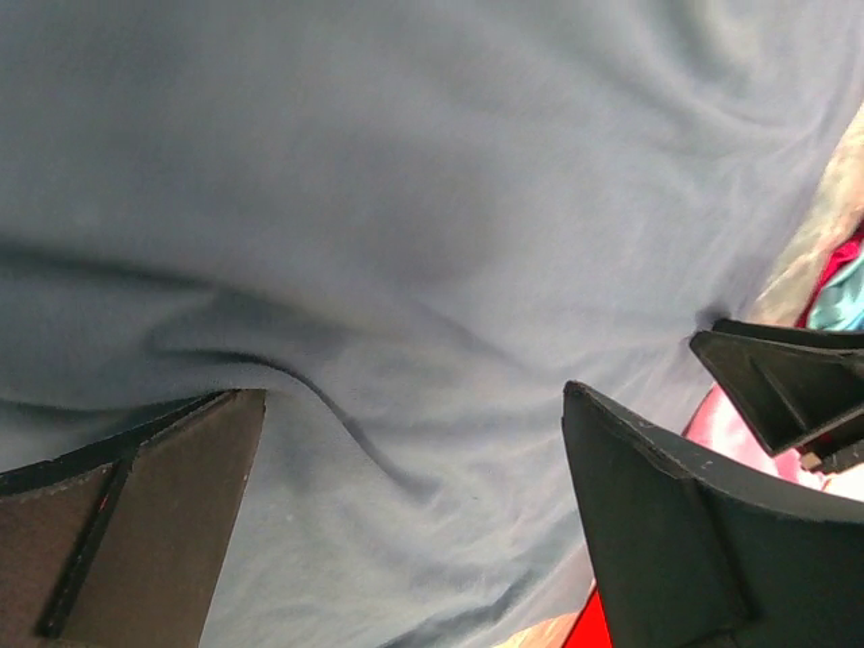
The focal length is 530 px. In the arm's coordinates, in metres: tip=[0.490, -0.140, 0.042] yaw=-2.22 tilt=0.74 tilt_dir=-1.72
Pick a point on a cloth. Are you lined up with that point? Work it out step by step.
Cloth: at (402, 216)
Spot straight below the gripper: (356, 346)
Gap right in the picture ≈ 0.018 m
Gap up in the picture ≈ 0.040 m
Picture right, in the arm's axes = (cos(yaw), sin(yaw)) = (cos(-2.22), sin(-2.22)) = (-0.605, -0.797)
Picture up, in the arm's axes = (-sin(yaw), cos(yaw)) = (0.797, -0.605)
Move = gap right × picture right + gap up × picture up = 0.018 × (-0.605, -0.797) + 0.040 × (0.797, -0.605) = (0.021, -0.039) m
New position = tip + move = (0.490, -0.140) + (0.021, -0.039) = (0.511, -0.179) m
Length of the move = √(0.021² + (-0.039)²) = 0.044 m
Lined up (within 0.02 m)? 0.044 ≥ 0.02, so no
